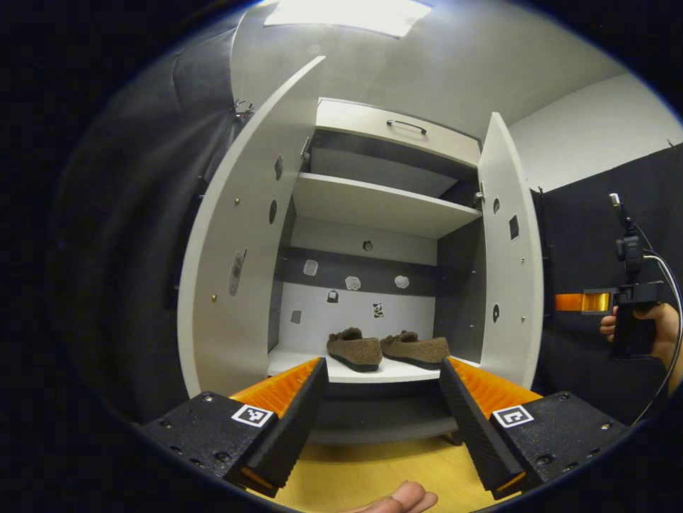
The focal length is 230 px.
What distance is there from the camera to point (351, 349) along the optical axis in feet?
1.475

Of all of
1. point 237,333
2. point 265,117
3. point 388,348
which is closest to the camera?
point 265,117

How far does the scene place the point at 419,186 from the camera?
27.03 inches

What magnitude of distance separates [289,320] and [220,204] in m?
0.528

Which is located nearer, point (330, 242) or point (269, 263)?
point (269, 263)

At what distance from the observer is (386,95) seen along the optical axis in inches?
50.25

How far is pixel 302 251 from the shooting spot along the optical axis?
2.170 feet

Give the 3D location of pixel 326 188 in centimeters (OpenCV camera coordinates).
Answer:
(-4.0, -17.7, 50.4)

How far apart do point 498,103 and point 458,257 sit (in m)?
1.620

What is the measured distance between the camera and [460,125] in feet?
4.604

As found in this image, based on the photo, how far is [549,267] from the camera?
0.658 m

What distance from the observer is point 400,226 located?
667mm

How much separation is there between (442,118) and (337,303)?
1776mm

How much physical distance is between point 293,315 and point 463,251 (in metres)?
0.522

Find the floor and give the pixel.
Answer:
(371, 470)

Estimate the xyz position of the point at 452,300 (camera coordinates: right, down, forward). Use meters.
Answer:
(0.311, 0.143, 0.581)

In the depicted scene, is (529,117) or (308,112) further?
(529,117)

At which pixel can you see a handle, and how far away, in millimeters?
(405, 125), 521 millimeters

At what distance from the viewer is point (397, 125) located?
517mm
